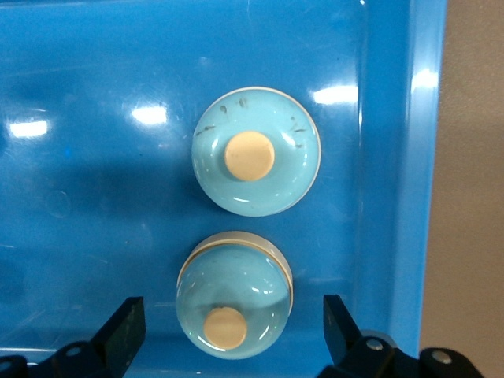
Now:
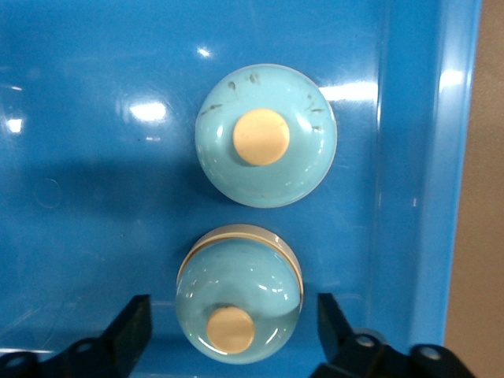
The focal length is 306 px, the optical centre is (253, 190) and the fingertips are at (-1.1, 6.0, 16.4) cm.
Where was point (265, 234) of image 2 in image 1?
[257, 240]
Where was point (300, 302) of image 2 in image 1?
[290, 301]
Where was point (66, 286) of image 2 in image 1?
[73, 289]
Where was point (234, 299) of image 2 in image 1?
[229, 300]
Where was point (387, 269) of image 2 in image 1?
[369, 269]
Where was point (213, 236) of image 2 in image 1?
[210, 242]
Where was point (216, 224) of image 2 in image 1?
[214, 231]
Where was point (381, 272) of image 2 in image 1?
[365, 271]
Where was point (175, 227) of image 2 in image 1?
[176, 234]
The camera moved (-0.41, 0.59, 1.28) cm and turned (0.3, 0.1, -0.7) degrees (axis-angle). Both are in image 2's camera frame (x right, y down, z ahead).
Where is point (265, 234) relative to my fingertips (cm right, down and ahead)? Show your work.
Same point in image 1: (257, 240)
Lens distortion: small
With the camera's turn undone = (257, 240) rotated by (-0.3, -0.1, 0.7) degrees = (256, 242)
Parallax in x = 256 − 265 = -9 px, too small to triangulate
Depth by eye ≈ 15.0 cm
Right of the camera = (x − centre x) × depth / focal length = (265 − 253) × 15.0 / 306 = 0.6 cm
Down from the camera = (y − centre y) × depth / focal length = (234 − 190) × 15.0 / 306 = 2.2 cm
From the fingertips = (right, down, depth) − fingertips = (0.6, 2.2, 15.0) − (-1.1, 6.0, 16.4) = (1.7, -3.8, -1.4) cm
If I closed now, would that point be between the fingertips? no
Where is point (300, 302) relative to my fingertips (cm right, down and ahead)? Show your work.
Same point in image 1: (290, 301)
Lens distortion: small
With the camera's turn undone = (290, 301) rotated by (-0.3, -0.1, 0.7) degrees = (288, 303)
Parallax in x = 288 − 300 = -12 px
Pixels from centre = 288 − 253 = 35 px
Depth = (focal length × move right − pixels from centre × move ahead) / parallax = (306 × (-0.41) − 35 × 1.28) / (-12) = (-125.46 − 44.8) / (-12) = -170.26 / (-12) = 14.2 cm
Right of the camera = (x − centre x) × depth / focal length = (300 − 253) × 14.2 / 306 = 2.2 cm
Down from the camera = (y − centre y) × depth / focal length = (302 − 190) × 14.2 / 306 = 5.2 cm
From the fingertips = (right, down, depth) − fingertips = (2.2, 5.2, 14.2) − (-1.1, 6.0, 16.4) = (3.3, -0.8, -2.2) cm
If I closed now, would that point be between the fingertips? maybe
